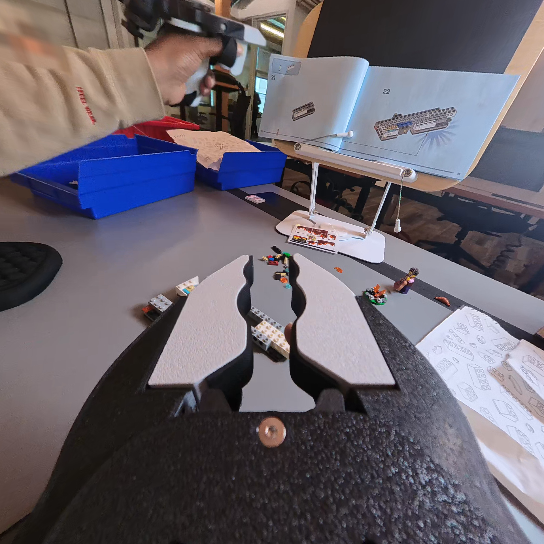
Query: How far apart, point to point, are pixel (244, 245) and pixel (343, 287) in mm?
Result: 332 millimetres
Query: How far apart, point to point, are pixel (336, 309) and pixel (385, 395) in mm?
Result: 34 millimetres
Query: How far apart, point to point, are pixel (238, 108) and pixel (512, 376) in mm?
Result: 3965 millimetres
